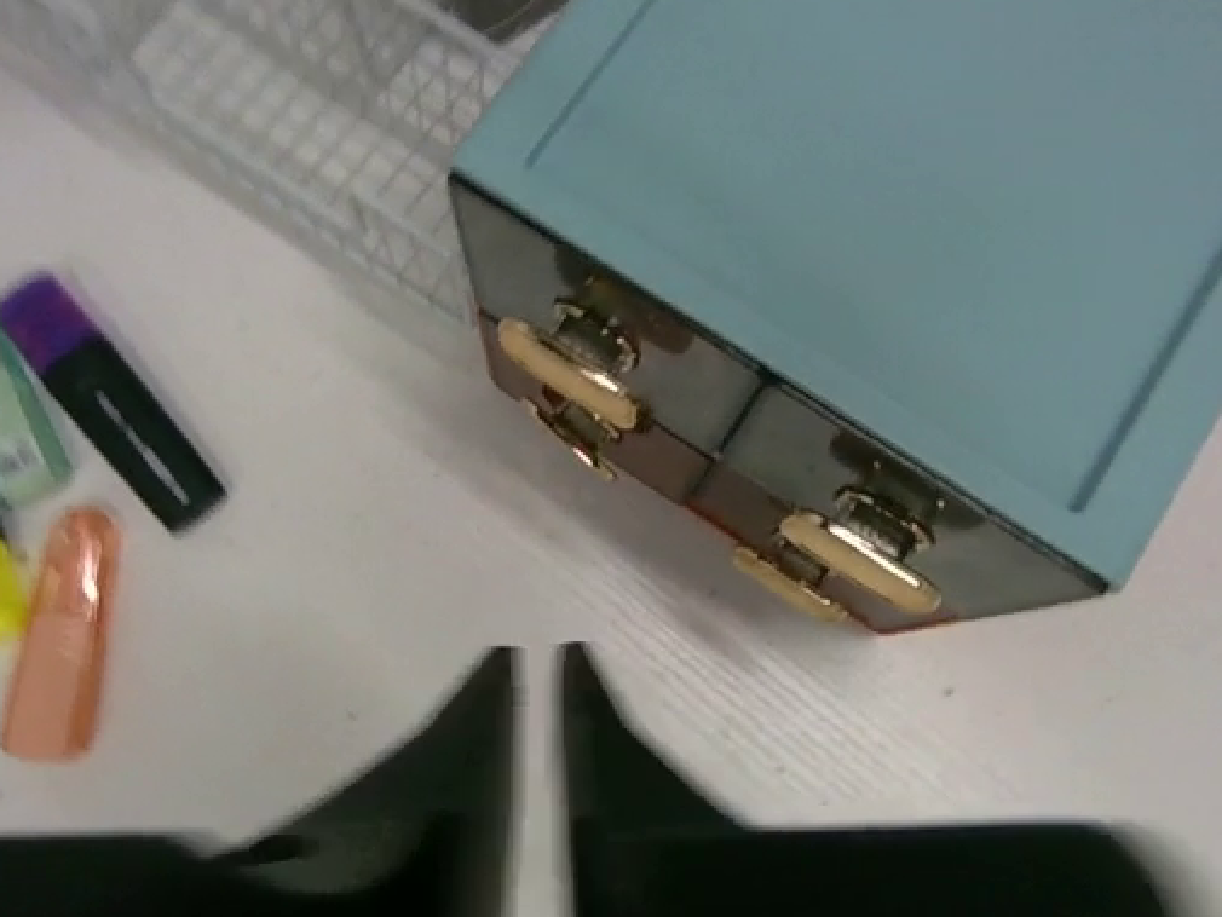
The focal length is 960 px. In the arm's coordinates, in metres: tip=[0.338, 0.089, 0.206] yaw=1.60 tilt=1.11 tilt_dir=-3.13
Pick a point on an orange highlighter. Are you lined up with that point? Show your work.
Orange highlighter: pixel (54, 690)
Where the gripper would land, going straight down: (545, 724)
Error right in the image ~ -0.162 m
Error up in the image ~ 0.012 m
Image right, in the arm's axes = (cos(yaw), sin(yaw)) = (cos(1.60), sin(1.60)) = (-0.029, 1.000)
Image up, in the arm's axes = (-sin(yaw), cos(yaw)) = (-1.000, -0.029)
Move = error right * image right + error up * image up = -0.162 * (-0.029, 1.000) + 0.012 * (-1.000, -0.029) = (-0.007, -0.162) m
Target = tip + move = (0.338, 0.089) + (-0.007, -0.162) = (0.331, -0.073) m
Length of the move = sqrt((-0.007)**2 + (-0.162)**2) = 0.162 m
Lined up (within 0.02 m)? 0.162 >= 0.02, so no
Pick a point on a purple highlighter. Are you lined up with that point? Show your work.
Purple highlighter: pixel (76, 364)
Where the gripper would land, going straight down: (545, 724)
Error right in the image ~ -0.161 m
Error up in the image ~ 0.123 m
Image right, in the arm's axes = (cos(yaw), sin(yaw)) = (cos(1.60), sin(1.60)) = (-0.029, 1.000)
Image up, in the arm's axes = (-sin(yaw), cos(yaw)) = (-1.000, -0.029)
Move = error right * image right + error up * image up = -0.161 * (-0.029, 1.000) + 0.123 * (-1.000, -0.029) = (-0.118, -0.165) m
Target = tip + move = (0.338, 0.089) + (-0.118, -0.165) = (0.220, -0.076) m
Length of the move = sqrt((-0.118)**2 + (-0.165)**2) = 0.203 m
Lined up (within 0.02 m)? 0.203 >= 0.02, so no
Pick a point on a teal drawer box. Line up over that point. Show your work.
Teal drawer box: pixel (932, 243)
Where the gripper would land, going straight down: (545, 724)
Error right in the image ~ 0.083 m
Error up in the image ~ 0.091 m
Image right, in the arm's axes = (cos(yaw), sin(yaw)) = (cos(1.60), sin(1.60)) = (-0.029, 1.000)
Image up, in the arm's axes = (-sin(yaw), cos(yaw)) = (-1.000, -0.029)
Move = error right * image right + error up * image up = 0.083 * (-0.029, 1.000) + 0.091 * (-1.000, -0.029) = (-0.093, 0.080) m
Target = tip + move = (0.338, 0.089) + (-0.093, 0.080) = (0.245, 0.169) m
Length of the move = sqrt((-0.093)**2 + 0.080**2) = 0.123 m
Lined up before moving (within 0.02 m)? 0.123 >= 0.02, so no
